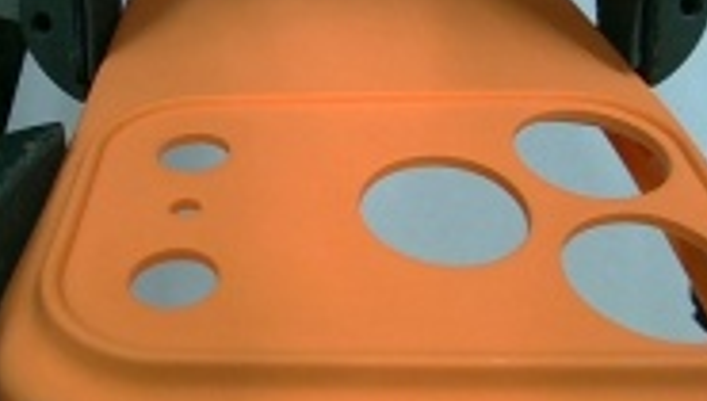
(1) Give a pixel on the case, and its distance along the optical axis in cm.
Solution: 364,315, 7 cm
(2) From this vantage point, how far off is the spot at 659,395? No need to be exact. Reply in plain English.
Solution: The spot at 659,395 appears at a camera distance of 7 cm.
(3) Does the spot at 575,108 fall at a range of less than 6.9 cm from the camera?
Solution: No
